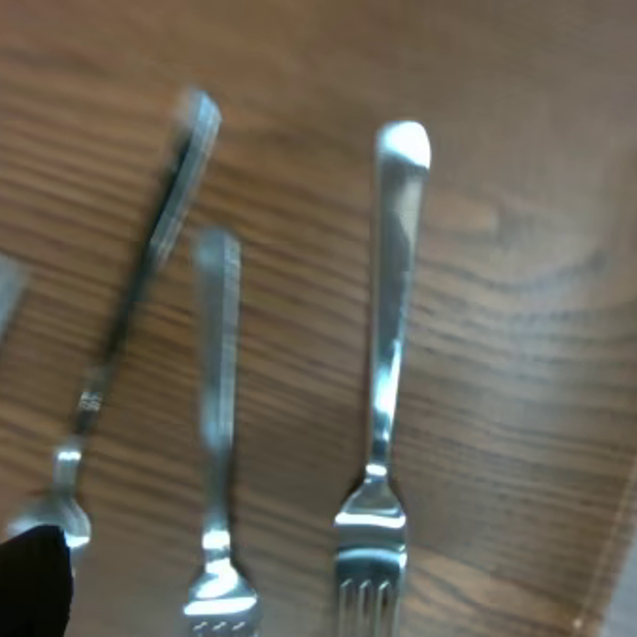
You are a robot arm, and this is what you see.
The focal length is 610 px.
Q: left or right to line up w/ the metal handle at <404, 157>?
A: Right
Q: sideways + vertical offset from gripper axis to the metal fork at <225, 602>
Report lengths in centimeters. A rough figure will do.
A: 5 centimeters to the left, 11 centimeters down
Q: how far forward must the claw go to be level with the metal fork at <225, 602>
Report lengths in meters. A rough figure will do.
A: 0.08 meters
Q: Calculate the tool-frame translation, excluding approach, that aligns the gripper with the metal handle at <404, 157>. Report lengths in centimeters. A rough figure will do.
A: 1 centimeter to the right, then 4 centimeters up
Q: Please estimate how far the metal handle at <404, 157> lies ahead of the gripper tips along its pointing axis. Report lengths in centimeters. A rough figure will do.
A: 15 centimeters
